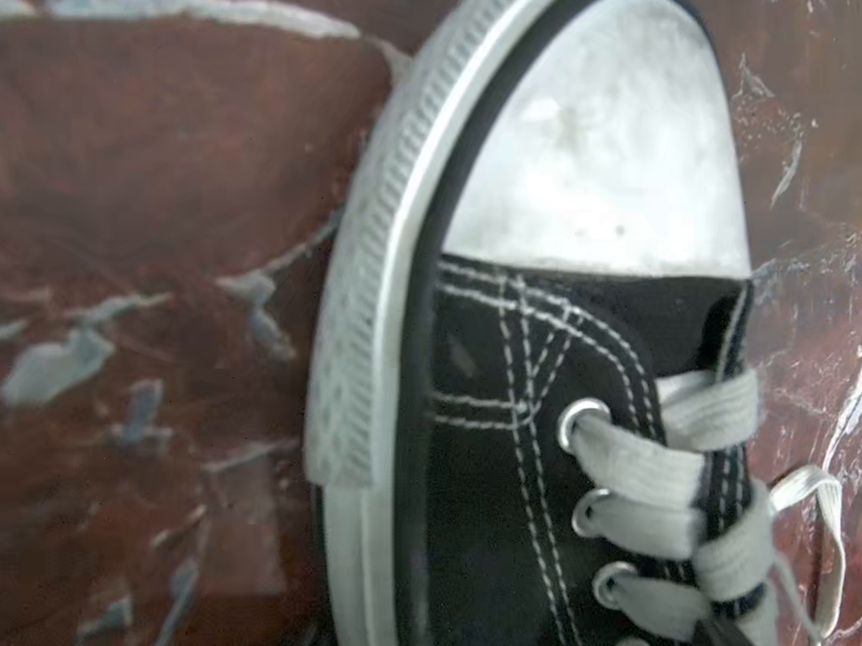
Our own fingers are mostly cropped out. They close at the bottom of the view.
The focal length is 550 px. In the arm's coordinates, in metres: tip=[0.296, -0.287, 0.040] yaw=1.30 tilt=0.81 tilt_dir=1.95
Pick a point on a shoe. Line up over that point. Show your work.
Shoe: at (532, 398)
Where the gripper would land: (511, 642)
Offset right in the image ≈ -0.003 m
Offset up in the image ≈ 0.041 m
Image right, in the arm's axes = (cos(yaw), sin(yaw)) = (cos(1.30), sin(1.30)) = (0.267, 0.964)
Image up, in the arm's axes = (-sin(yaw), cos(yaw)) = (-0.964, 0.267)
Move = offset right × image right + offset up × image up = -0.003 × (0.267, 0.964) + 0.041 × (-0.964, 0.267) = (-0.040, 0.008) m
Goal = tip + move = (0.296, -0.287) + (-0.040, 0.008) = (0.256, -0.279) m
Length of the move = √((-0.040)² + 0.008²) = 0.041 m
Lined up already (within 0.02 m)? 0.041 ≥ 0.02, so no
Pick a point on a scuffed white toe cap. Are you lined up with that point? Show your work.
Scuffed white toe cap: at (602, 188)
Where the gripper would land: (511, 642)
Offset right in the image ≈ 0.007 m
Offset up in the image ≈ 0.072 m
Image right, in the arm's axes = (cos(yaw), sin(yaw)) = (cos(1.30), sin(1.30)) = (0.267, 0.964)
Image up, in the arm's axes = (-sin(yaw), cos(yaw)) = (-0.964, 0.267)
Move = offset right × image right + offset up × image up = 0.007 × (0.267, 0.964) + 0.072 × (-0.964, 0.267) = (-0.068, 0.026) m
Goal = tip + move = (0.296, -0.287) + (-0.068, 0.026) = (0.228, -0.261) m
Length of the move = √((-0.068)² + 0.026²) = 0.073 m
Lined up (within 0.02 m)? 0.073 ≥ 0.02, so no
